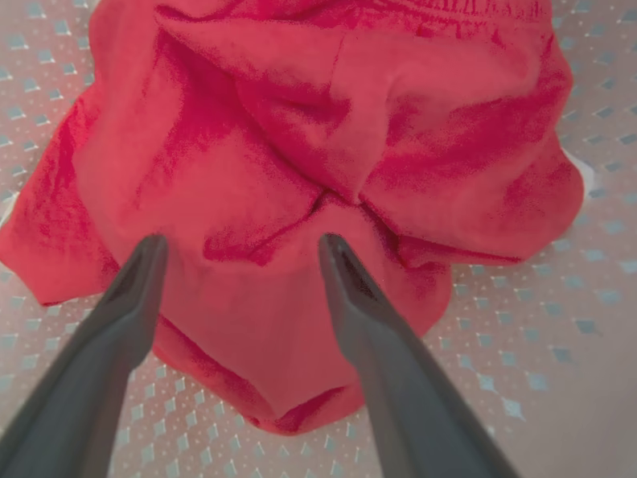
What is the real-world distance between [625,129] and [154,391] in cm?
21.7

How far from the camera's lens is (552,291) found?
0.15 metres

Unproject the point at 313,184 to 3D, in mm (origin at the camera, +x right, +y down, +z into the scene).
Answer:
(-2, -20, 142)

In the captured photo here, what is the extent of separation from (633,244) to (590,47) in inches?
3.17

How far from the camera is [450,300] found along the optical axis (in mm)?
180

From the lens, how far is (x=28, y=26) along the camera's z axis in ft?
0.42

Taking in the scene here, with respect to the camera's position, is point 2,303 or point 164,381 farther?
point 164,381

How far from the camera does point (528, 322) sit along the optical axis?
0.15 m

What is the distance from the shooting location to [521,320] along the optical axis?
0.15 m

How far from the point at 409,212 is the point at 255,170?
0.05 meters

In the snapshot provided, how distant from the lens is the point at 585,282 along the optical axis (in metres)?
0.14

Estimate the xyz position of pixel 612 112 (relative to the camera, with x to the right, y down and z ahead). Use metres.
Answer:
(0.108, -0.047, 0.157)

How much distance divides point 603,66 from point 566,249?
0.07 m

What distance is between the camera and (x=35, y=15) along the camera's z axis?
128 mm

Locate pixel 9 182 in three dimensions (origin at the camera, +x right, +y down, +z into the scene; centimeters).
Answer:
(-14.3, -2.6, 16.0)

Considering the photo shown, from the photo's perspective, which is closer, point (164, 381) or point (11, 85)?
point (11, 85)

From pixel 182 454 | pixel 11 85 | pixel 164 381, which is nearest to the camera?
pixel 11 85

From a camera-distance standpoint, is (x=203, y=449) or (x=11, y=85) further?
(x=203, y=449)

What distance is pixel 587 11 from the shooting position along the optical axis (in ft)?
0.52

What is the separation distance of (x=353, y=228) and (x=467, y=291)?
68 mm

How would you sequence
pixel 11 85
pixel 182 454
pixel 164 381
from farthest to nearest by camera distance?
pixel 164 381
pixel 182 454
pixel 11 85

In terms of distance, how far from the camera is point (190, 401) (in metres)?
0.18

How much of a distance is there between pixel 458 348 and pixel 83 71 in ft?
0.68
